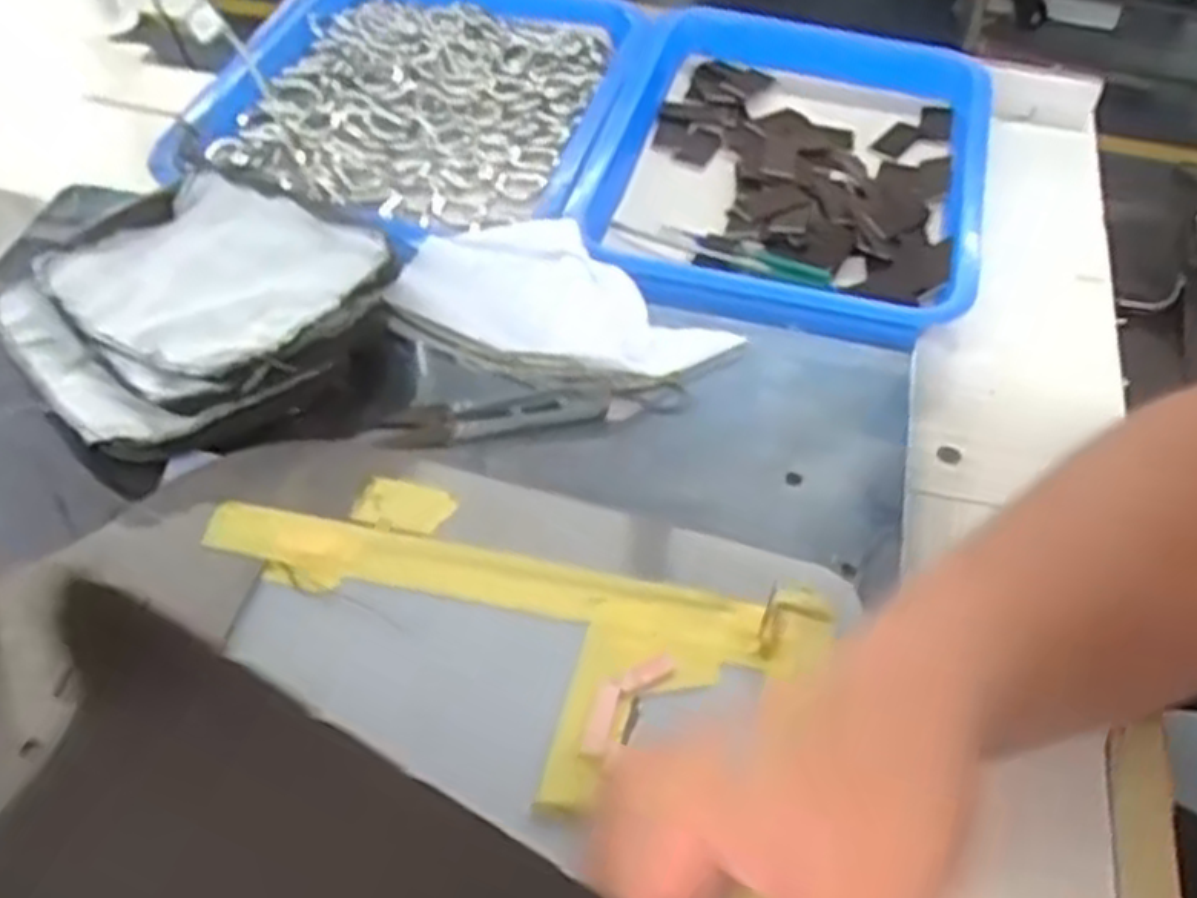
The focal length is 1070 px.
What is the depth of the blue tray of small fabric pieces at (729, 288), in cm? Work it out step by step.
Edges: (594, 141), (983, 211)
Actual size ≈ 23.7 cm
Size in the image = √((983 − 594)² + (211 − 141)²) = 395 px
Distance from the camera = focal length × actual size ÷ size in the image = 1070 × 23.7 ÷ 395 = 64.2 cm
